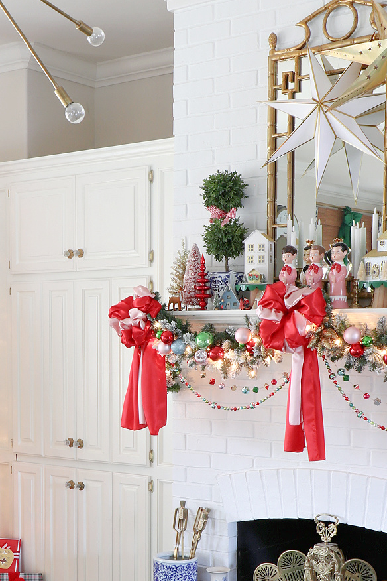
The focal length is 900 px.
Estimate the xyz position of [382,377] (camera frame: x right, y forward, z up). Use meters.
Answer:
(0.69, 3.35, -0.32)

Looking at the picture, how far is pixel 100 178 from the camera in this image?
424 cm

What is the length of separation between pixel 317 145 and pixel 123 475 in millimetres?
1735

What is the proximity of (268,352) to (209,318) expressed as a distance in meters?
0.38

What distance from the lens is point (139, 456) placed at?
408 centimetres

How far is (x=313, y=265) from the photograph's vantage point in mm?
3317

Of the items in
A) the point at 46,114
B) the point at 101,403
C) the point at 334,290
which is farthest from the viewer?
the point at 46,114

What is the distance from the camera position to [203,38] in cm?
390

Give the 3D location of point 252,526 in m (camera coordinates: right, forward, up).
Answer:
(0.25, 3.77, -1.00)

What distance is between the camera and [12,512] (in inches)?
177

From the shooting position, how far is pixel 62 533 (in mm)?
4291

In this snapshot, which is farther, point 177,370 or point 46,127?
point 46,127

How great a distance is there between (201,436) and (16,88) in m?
2.22

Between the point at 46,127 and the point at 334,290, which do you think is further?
the point at 46,127

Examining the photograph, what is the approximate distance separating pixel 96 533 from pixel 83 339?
0.93m

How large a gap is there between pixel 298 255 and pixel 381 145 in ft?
1.64

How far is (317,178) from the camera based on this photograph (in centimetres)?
343

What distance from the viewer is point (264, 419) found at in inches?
144

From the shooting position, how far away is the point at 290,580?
3.53 metres

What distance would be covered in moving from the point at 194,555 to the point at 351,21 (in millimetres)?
2179

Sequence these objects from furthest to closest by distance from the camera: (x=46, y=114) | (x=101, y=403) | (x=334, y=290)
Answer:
1. (x=46, y=114)
2. (x=101, y=403)
3. (x=334, y=290)

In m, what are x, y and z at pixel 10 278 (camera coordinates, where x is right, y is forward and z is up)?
(-0.93, 4.55, 0.06)

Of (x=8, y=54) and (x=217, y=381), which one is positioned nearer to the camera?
(x=217, y=381)
